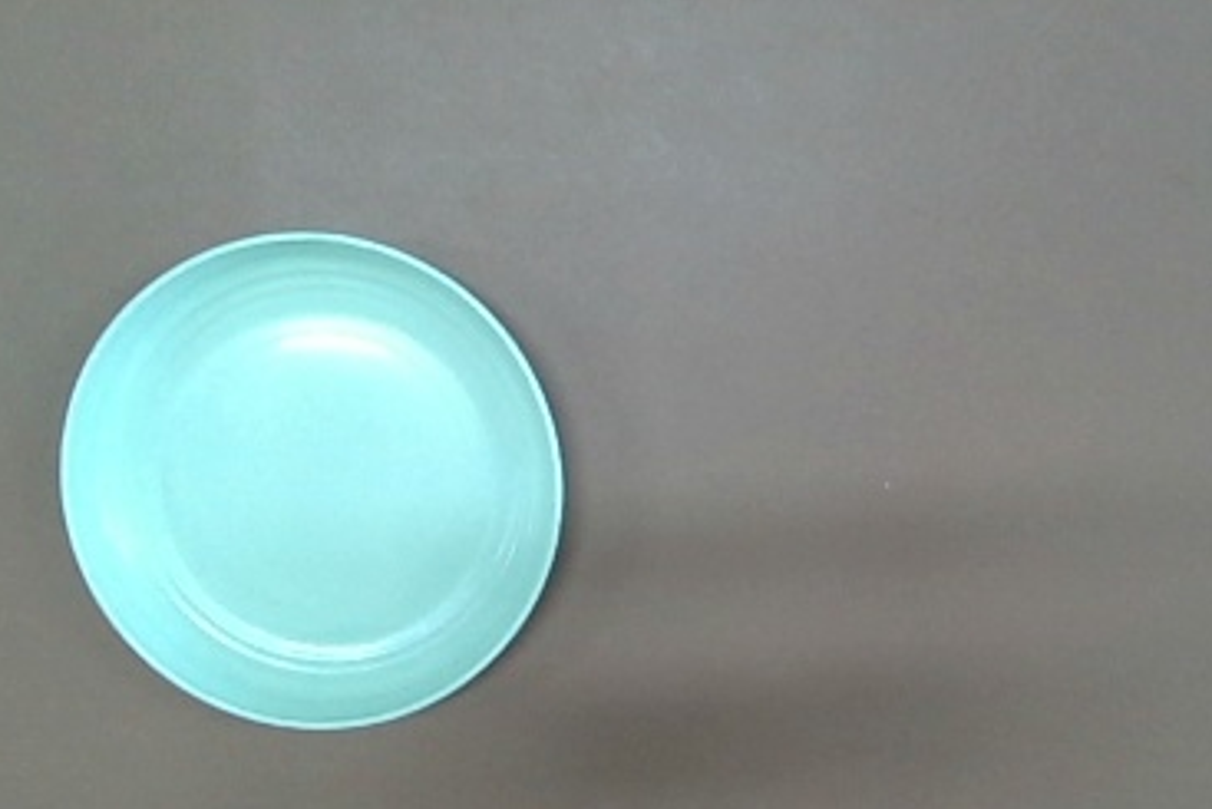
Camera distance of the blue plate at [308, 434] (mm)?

520mm or so.

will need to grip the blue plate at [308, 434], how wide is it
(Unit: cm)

I'd say 19.7cm.

